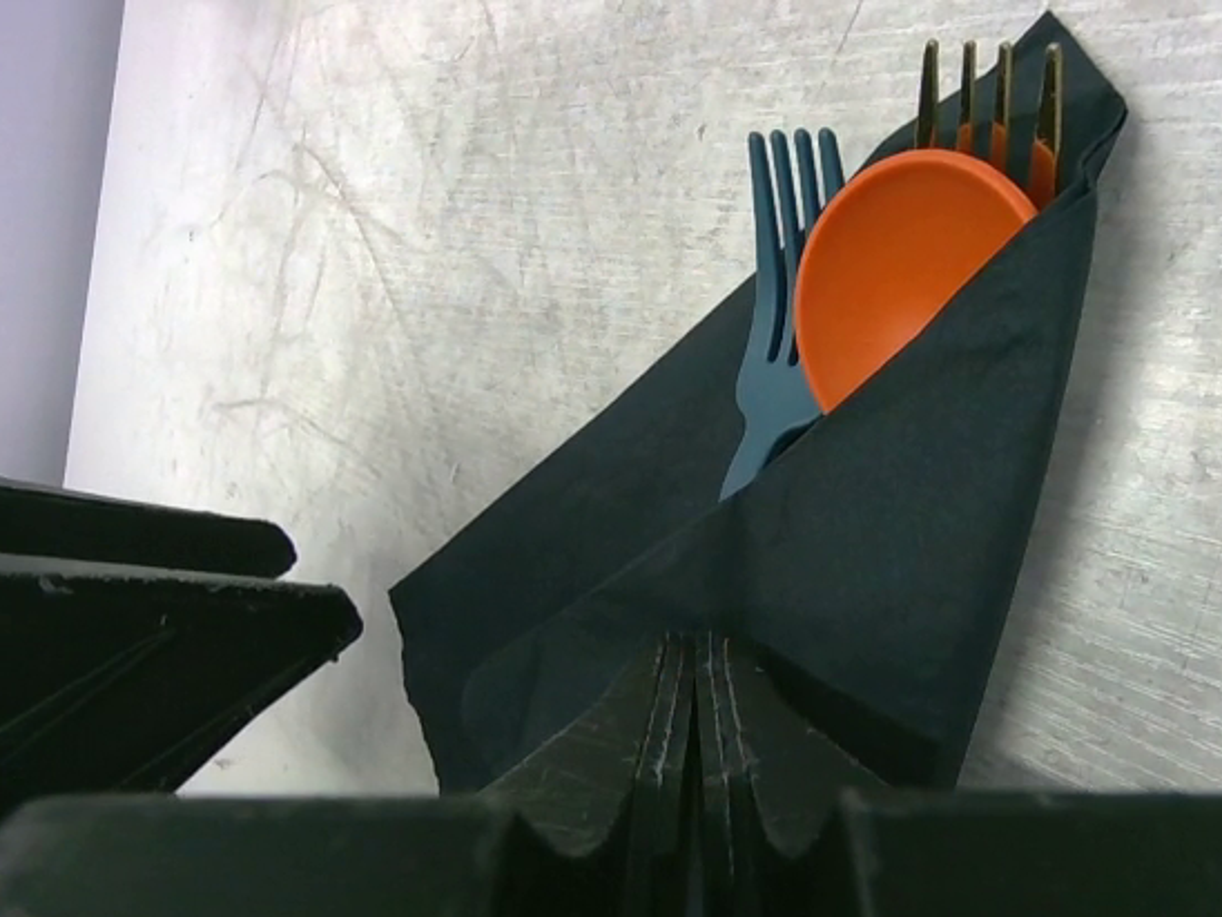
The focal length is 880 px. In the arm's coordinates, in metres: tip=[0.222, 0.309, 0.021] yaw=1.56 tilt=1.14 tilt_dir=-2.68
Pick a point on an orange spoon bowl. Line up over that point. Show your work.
Orange spoon bowl: at (922, 217)
Going straight down, the gripper lands at: (743, 640)
Error right in the image ≈ 0.047 m
Error up in the image ≈ 0.060 m
Image right, in the arm's axes = (cos(yaw), sin(yaw)) = (cos(1.56), sin(1.56)) = (0.011, 1.000)
Image up, in the arm's axes = (-sin(yaw), cos(yaw)) = (-1.000, 0.011)
Move = error right · image right + error up · image up = 0.047 · (0.011, 1.000) + 0.060 · (-1.000, 0.011) = (-0.059, 0.048) m
Goal = tip + move = (0.222, 0.309) + (-0.059, 0.048) = (0.163, 0.357) m
Length of the move = √((-0.059)² + 0.048²) = 0.076 m
Lined up already (within 0.02 m)? 0.076 ≥ 0.02, so no
